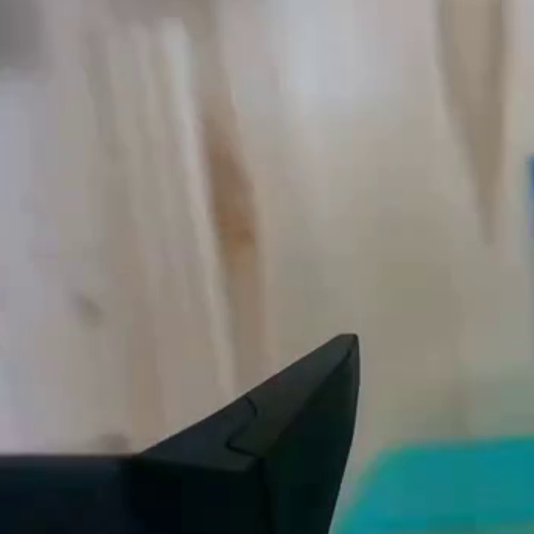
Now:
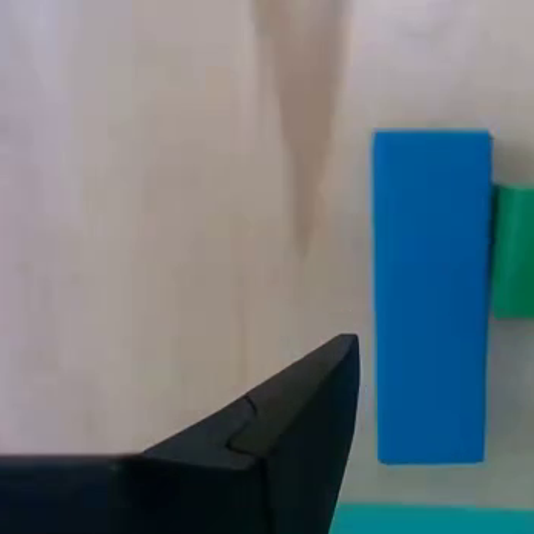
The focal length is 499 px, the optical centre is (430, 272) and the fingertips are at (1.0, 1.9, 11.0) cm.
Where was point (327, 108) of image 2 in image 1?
[498, 147]
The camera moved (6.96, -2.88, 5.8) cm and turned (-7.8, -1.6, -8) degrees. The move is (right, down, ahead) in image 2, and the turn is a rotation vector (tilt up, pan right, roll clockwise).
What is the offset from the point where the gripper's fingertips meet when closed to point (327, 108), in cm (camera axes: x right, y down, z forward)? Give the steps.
In image 1: (498, 147)
Lens distortion: small
Without the rotation = (498, 147) rotated by (7.8, 1.6, 8) degrees = (538, 84)
Parallax in x = 538 - 327 = 211 px
Pixels from centre = 538 - 430 = 108 px
Depth = (focal length × move right - pixels from centre × move ahead) / parallax = (499 × 6.96 - 108 × 5.8) / 211 = (3473.04 - 626.4) / 211 = 2846.64 / 211 = 13.5 cm
Right of the camera = (x - centre x) × depth / focal length = (327 - 430) × 13.5 / 499 = -2.8 cm
Down from the camera = (y - centre y) × depth / focal length = (108 - 272) × 13.5 / 499 = -4.4 cm
Offset = (right, down, depth) - fingertips = (-2.8, -4.4, 13.5) - (1.0, 1.9, 11.0) = (-3.8, -6.3, 2.5) cm
Is that point where the fingertips would close? no
